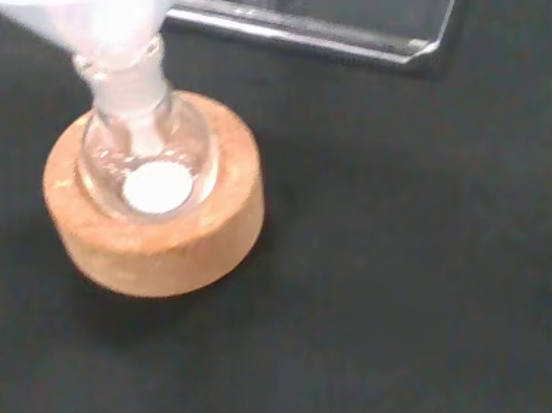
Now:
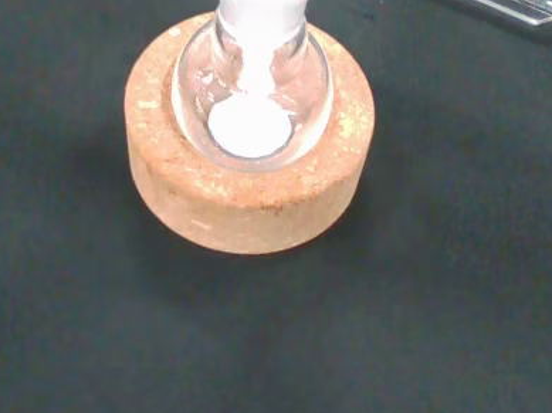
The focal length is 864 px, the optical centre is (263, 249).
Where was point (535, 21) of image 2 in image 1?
[404, 60]
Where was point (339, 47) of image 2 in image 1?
[222, 108]
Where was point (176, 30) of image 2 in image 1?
[82, 120]
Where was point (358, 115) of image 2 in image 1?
[243, 161]
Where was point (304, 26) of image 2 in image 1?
[170, 92]
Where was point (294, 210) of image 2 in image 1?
[198, 249]
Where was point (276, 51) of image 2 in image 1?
[152, 118]
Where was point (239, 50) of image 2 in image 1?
[122, 123]
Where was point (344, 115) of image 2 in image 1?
[231, 163]
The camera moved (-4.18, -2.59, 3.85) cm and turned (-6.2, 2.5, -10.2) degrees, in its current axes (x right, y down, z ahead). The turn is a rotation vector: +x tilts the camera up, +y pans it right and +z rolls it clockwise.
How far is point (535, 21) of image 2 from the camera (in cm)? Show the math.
In image 1: (404, 60)
Lens distortion: small
With the camera's turn undone = (404, 60) rotated by (6.2, -2.5, 10.2) degrees = (409, -13)
Shift in x = 409 - 535 = -126 px
Pixels from centre = 409 - 263 = 146 px
Depth = (focal length * move right - pixels from centre * move ahead) / shift = (864 * (-4.18) - 146 * 3.85) / (-126) = (-3611.52 - 562.1) / (-126) = -4173.62 / (-126) = 33.1 cm
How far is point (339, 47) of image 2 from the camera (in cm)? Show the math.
In image 1: (222, 108)
Lens distortion: small
With the camera's turn undone = (222, 108) rotated by (6.2, -2.5, 10.2) degrees = (218, 1)
Shift in x = 218 - 339 = -121 px
Pixels from centre = 218 - 263 = -45 px
Depth = (focal length * move right - pixels from centre * move ahead) / shift = (864 * (-4.18) - (-45) * 3.85) / (-121) = (-3611.52 - (-173.25)) / (-121) = -3438.27 / (-121) = 28.4 cm
